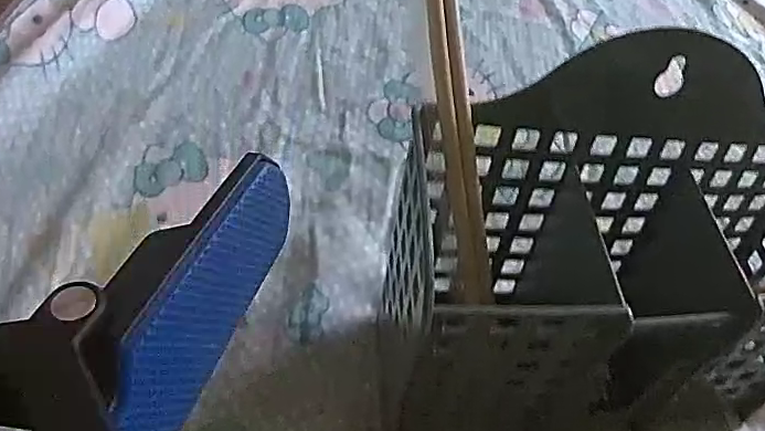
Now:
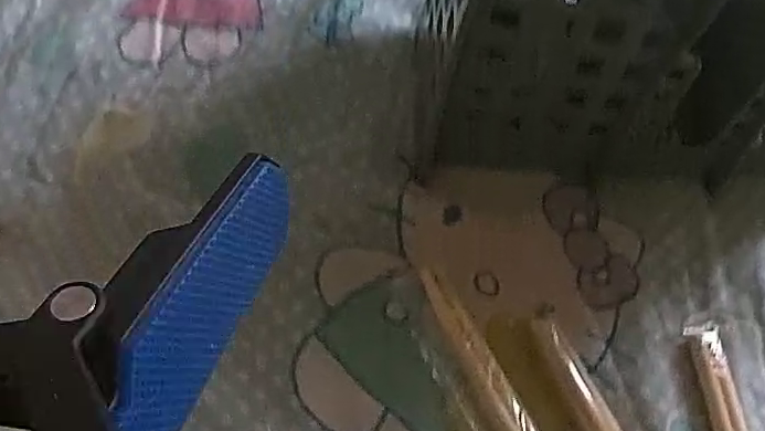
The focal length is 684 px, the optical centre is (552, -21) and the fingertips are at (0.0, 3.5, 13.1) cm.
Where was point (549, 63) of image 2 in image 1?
[482, 383]
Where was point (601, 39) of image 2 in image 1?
[522, 368]
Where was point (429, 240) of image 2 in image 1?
out of view
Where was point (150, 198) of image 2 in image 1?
out of view
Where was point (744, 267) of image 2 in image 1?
out of view
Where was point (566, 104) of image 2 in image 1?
[501, 401]
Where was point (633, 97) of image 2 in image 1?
[556, 394]
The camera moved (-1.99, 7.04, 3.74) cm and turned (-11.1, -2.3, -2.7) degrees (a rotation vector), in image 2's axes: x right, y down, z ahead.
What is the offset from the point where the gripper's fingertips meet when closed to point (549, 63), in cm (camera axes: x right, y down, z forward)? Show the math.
Same point in image 1: (482, 383)
Lens distortion: too large to triangulate
Estimated depth ≈ 18.2 cm
Right of the camera = (x - centre x) × depth / focal length = (549 - 552) × 18.2 / 684 = -0.1 cm
Down from the camera = (y - centre y) × depth / focal length = (63 - (-21)) × 18.2 / 684 = 2.2 cm
Offset = (right, down, depth) - fingertips = (-0.1, 2.2, 18.2) - (0.0, 3.5, 13.1) = (-0.1, -1.3, 5.1) cm
Would closing now pinch that exact spot? no
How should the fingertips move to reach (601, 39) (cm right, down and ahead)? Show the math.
Same point in image 1: (522, 368)
Lens distortion: too large to triangulate
Estimated depth ≈ 17.8 cm
Right of the camera = (x - centre x) × depth / focal length = (601 - 552) × 17.8 / 684 = 1.3 cm
Down from the camera = (y - centre y) × depth / focal length = (39 - (-21)) × 17.8 / 684 = 1.6 cm
Offset = (right, down, depth) - fingertips = (1.3, 1.6, 17.8) - (0.0, 3.5, 13.1) = (1.3, -1.9, 4.7) cm
Would closing now pinch that exact spot? no
